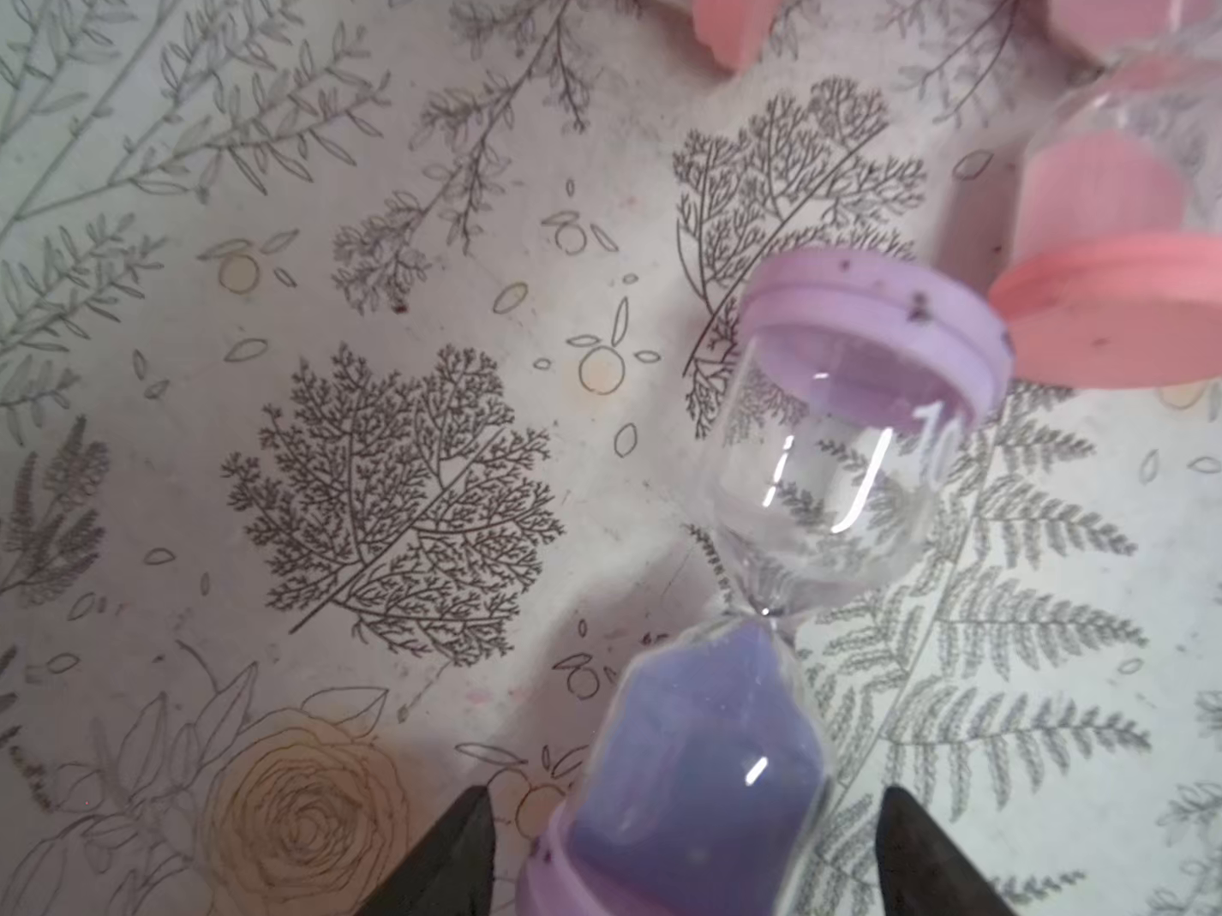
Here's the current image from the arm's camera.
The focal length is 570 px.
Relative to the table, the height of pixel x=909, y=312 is 4.1 centimeters.
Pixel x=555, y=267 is 0.0 centimeters above the table.
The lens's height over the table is 11.1 centimeters.
